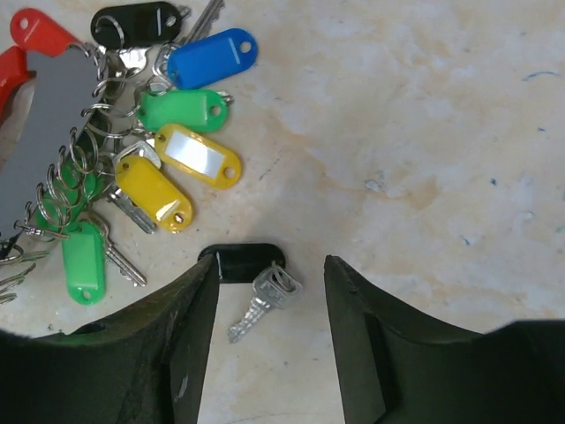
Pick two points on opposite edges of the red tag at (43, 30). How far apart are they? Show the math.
True size ≈ 2.0 cm
Opposite edges: (29, 49), (52, 20)
Size in the image = √((52 - 29)² + (49 - 20)²) = 37 px
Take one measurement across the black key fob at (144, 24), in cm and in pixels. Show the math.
True size ≈ 4.8 cm
Opposite edges: (91, 30), (181, 21)
Size in the image = √((181 - 91)² + (30 - 21)²) = 90 px
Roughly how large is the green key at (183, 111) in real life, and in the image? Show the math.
True size ≈ 4.8 cm
Opposite edges: (138, 111), (228, 111)
Size in the image = 228 - 138 = 90 px
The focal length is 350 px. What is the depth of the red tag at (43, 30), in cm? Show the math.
Depth = focal length × true size / size in the image = 350 × 2.0 / 37 = 18.9 cm
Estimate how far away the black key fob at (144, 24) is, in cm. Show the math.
Depth = focal length × true size / size in the image = 350 × 4.8 / 90 = 18.7 cm
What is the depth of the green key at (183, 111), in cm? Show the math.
Depth = focal length × true size / size in the image = 350 × 4.8 / 90 = 18.7 cm
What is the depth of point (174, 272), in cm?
19.4
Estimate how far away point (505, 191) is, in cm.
18.2
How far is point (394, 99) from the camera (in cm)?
18.1
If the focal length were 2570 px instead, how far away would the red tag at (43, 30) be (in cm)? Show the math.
Depth = focal length × true size / size in the image = 2570 × 2.0 / 37 = 138.9 cm
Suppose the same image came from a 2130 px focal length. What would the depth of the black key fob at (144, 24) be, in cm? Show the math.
Depth = focal length × true size / size in the image = 2130 × 4.8 / 90 = 113.6 cm
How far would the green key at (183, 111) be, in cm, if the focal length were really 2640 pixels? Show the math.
Depth = focal length × true size / size in the image = 2640 × 4.8 / 90 = 140.8 cm
